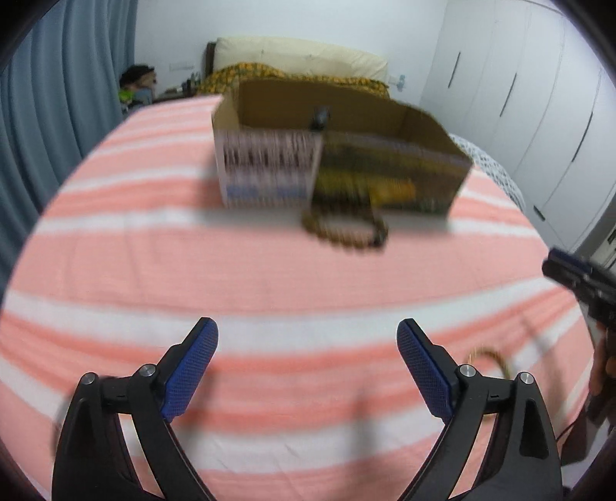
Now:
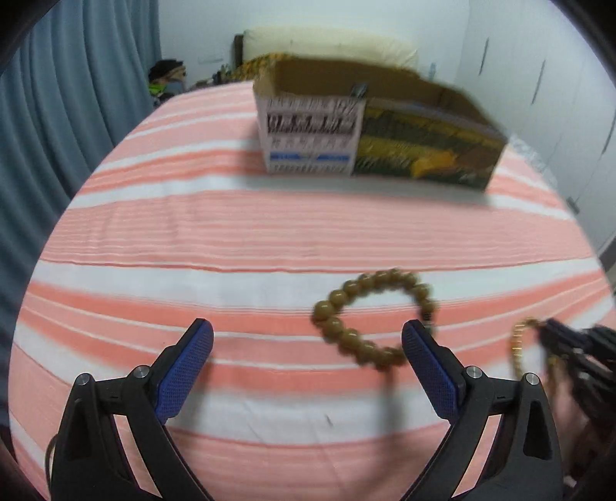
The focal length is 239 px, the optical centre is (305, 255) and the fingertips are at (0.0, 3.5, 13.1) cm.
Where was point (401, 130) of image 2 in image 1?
[360, 162]
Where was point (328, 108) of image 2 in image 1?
[284, 142]
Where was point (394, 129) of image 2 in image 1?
[352, 162]
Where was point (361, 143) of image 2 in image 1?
[319, 175]
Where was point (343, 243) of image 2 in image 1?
[297, 281]
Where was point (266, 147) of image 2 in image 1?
[223, 181]
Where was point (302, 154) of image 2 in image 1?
[258, 187]
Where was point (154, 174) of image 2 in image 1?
[116, 202]
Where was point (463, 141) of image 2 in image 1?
[424, 171]
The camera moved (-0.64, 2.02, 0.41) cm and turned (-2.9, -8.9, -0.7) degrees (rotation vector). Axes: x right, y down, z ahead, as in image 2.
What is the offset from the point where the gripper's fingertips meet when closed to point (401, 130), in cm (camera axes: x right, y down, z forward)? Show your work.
Match in image 1: (360, 162)
Lens distortion: too large to triangulate
Depth ≈ 18.1 cm
Right of the camera ≈ 8.7 cm
Down from the camera ≈ -11.3 cm
From the fingertips = (right, down, depth) − fingertips = (8.7, -11.3, 18.1) − (0.0, 3.5, 13.1) = (8.7, -14.8, 5.0) cm
If I closed now, would that point be between the fingertips? no
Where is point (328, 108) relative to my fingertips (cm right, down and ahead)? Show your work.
Match in image 1: (284, 142)
Lens distortion: too large to triangulate
Depth ≈ 16.9 cm
Right of the camera ≈ 1.9 cm
Down from the camera ≈ -12.1 cm
From the fingertips = (right, down, depth) − fingertips = (1.9, -12.1, 16.9) − (0.0, 3.5, 13.1) = (1.9, -15.6, 3.8) cm
If I closed now, would that point be between the fingertips? no
